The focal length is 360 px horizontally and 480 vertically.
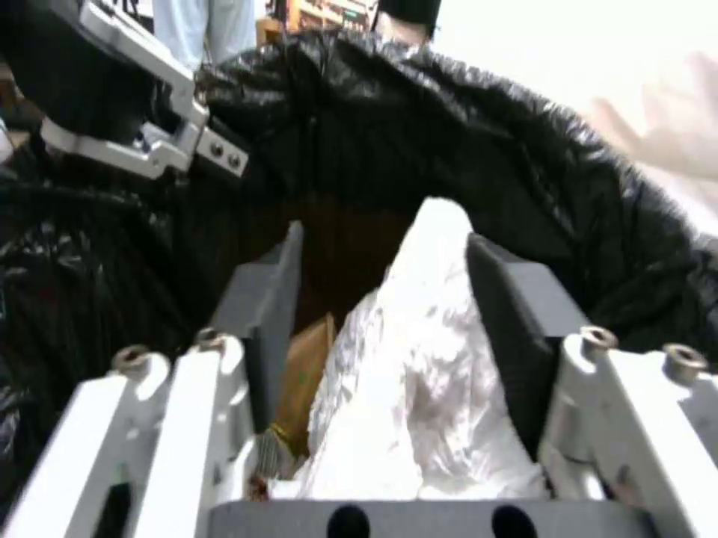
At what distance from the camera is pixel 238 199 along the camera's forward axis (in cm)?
18.9

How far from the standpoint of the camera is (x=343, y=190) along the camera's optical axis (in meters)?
0.198

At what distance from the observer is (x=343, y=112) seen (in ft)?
0.574

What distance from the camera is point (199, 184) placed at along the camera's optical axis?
0.177 metres

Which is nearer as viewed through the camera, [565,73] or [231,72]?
[231,72]

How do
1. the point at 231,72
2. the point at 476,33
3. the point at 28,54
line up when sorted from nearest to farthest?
the point at 28,54
the point at 231,72
the point at 476,33

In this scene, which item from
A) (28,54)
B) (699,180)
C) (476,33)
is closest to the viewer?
(28,54)

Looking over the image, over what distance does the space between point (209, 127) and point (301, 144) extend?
0.154 feet

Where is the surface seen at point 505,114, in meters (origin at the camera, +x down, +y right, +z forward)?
(-0.049, 0.059, 0.148)

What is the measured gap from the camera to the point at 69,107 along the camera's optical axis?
11.3 centimetres

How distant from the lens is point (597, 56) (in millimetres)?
346

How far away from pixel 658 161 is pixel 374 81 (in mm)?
289

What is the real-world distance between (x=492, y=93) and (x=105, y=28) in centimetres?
13.8

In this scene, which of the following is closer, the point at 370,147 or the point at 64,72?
the point at 64,72

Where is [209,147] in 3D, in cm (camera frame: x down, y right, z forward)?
(-4.1, -6.6, 15.6)

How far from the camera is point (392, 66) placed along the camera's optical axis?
159 millimetres

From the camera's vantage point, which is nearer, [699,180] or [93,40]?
[93,40]

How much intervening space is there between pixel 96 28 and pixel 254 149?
0.080 meters

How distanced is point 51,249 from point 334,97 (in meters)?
0.129

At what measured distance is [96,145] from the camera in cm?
12.1

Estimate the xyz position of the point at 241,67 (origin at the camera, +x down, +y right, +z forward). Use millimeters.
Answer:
(-71, -55, 164)

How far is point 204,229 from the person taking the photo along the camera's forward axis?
184 mm

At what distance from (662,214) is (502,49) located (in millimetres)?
384
